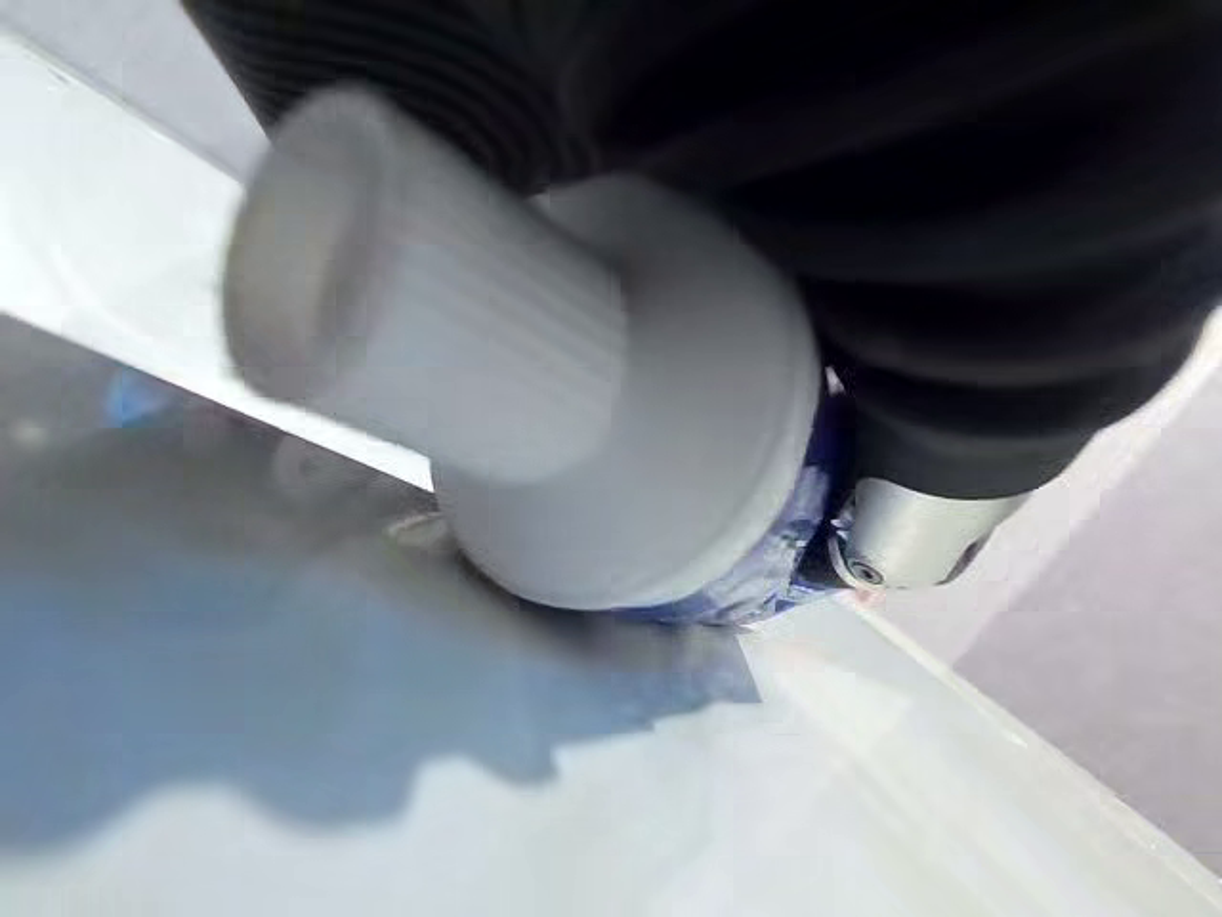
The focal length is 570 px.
(1) Grasp planning: width of the white ribbed cap?
Solution: 2.7 cm
